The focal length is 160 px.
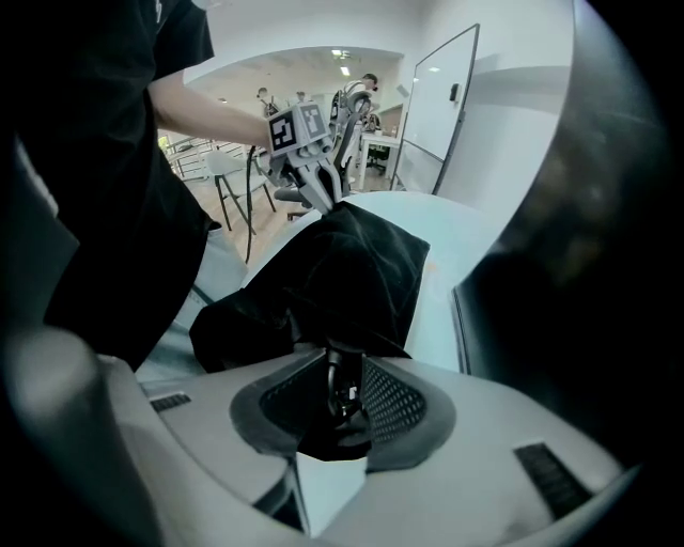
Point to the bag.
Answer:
(342, 267)

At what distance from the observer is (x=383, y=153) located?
2.75 m

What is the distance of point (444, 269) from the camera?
29.8 cm

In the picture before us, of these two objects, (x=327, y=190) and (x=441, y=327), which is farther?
(x=327, y=190)

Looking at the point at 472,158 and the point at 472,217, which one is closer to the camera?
the point at 472,217

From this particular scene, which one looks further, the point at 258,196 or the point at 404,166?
the point at 258,196

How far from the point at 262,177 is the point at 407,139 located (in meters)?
1.62

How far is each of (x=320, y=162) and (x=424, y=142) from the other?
1307 millimetres

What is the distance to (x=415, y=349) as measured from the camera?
0.20 m

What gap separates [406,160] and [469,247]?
194.5 cm

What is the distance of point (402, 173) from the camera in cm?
190.5

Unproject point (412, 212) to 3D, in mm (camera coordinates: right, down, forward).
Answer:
(207, -171, 448)

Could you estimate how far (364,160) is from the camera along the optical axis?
2.11 m

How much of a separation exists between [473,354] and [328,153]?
37.7cm

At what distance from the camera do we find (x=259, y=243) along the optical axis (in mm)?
1513

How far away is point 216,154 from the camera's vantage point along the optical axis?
115.6 cm

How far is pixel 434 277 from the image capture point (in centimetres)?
28.4

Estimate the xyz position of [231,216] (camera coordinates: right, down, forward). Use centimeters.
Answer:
(-149.4, -70.2, 183.8)
